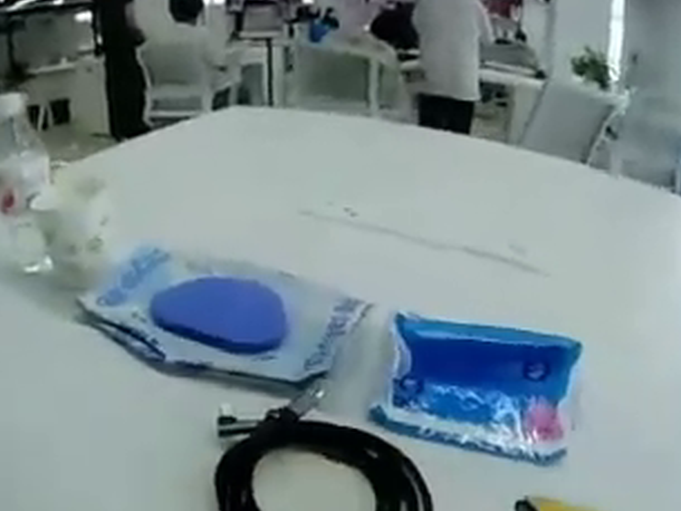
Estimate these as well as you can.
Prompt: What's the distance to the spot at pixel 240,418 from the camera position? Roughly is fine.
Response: I'd estimate 27 centimeters.

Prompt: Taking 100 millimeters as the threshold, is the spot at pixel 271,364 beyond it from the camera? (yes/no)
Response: Yes

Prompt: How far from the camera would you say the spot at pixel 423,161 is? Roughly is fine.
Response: Around 79 centimeters.

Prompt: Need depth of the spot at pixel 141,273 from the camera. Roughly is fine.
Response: I'd say 39 centimeters.

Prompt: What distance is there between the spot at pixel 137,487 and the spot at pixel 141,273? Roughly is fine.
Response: 22 centimeters

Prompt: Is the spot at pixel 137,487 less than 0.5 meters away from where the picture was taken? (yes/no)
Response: Yes

